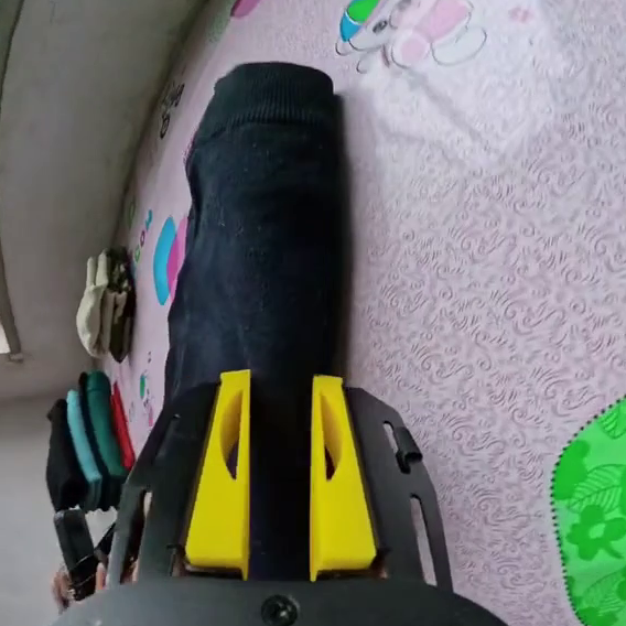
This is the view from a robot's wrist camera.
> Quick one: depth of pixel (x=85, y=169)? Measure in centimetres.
75.3 cm
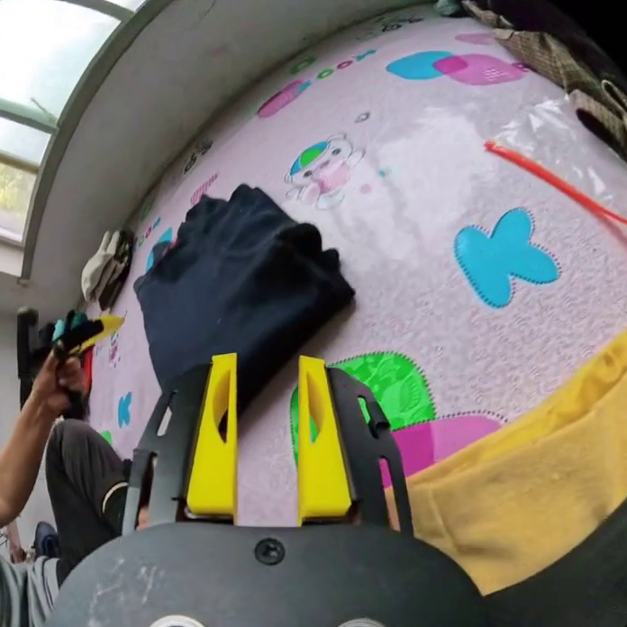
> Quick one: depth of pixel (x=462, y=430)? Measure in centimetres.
17.8 cm
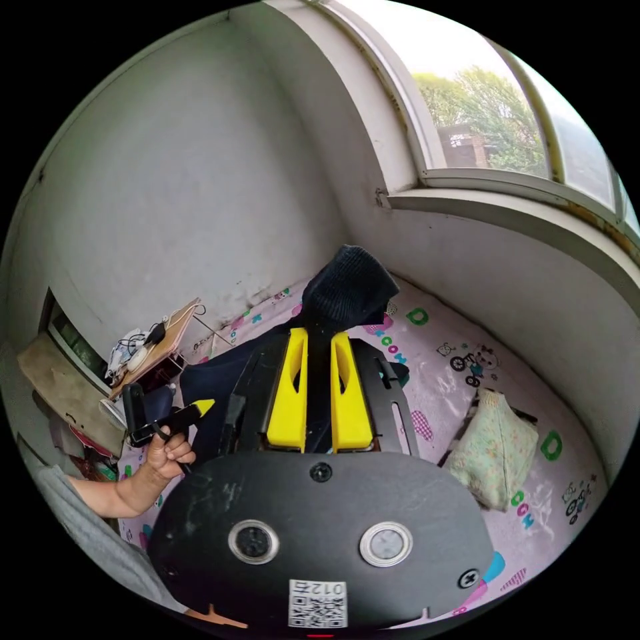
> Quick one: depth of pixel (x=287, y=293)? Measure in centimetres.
164.0 cm
